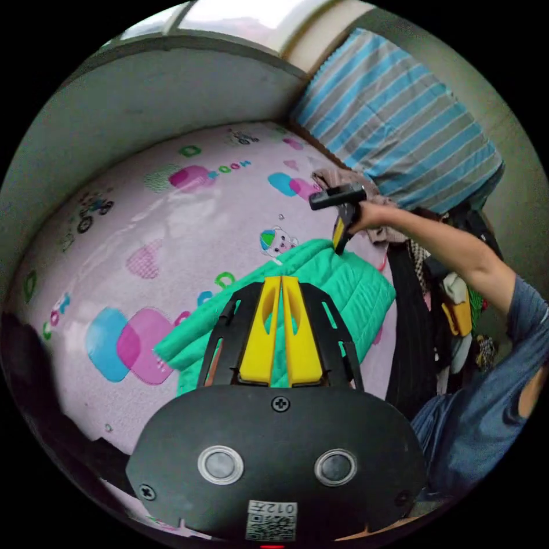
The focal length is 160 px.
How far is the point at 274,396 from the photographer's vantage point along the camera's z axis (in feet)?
0.15

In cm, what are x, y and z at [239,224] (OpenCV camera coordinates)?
(-7.8, -11.4, 35.2)

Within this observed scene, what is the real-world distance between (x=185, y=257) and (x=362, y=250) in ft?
1.70

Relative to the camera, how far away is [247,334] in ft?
0.26

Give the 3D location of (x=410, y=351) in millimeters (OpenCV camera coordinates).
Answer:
(405, 224, 347)

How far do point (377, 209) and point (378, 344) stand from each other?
36.0 cm

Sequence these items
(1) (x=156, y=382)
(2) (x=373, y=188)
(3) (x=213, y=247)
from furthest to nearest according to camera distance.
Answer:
(2) (x=373, y=188) > (3) (x=213, y=247) > (1) (x=156, y=382)

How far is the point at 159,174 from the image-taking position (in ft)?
1.04

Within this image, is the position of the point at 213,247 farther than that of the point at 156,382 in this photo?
Yes

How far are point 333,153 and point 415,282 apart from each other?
736 mm

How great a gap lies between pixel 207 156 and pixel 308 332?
1.847 ft

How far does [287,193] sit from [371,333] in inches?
17.10

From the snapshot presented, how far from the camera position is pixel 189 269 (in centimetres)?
27.3

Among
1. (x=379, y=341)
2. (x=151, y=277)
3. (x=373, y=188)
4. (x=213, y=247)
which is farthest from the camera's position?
(x=373, y=188)

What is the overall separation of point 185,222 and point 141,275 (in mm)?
139

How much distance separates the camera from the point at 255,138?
55.1 cm

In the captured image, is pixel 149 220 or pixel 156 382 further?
pixel 149 220

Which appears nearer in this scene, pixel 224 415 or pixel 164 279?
pixel 224 415

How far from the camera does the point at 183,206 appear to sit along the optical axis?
1.031 ft

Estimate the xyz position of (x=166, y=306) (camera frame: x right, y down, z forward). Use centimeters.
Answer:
(-18.2, 5.3, 23.4)

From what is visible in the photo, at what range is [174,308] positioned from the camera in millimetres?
239

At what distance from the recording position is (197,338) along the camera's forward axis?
0.641 feet

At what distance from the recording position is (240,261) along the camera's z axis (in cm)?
31.9
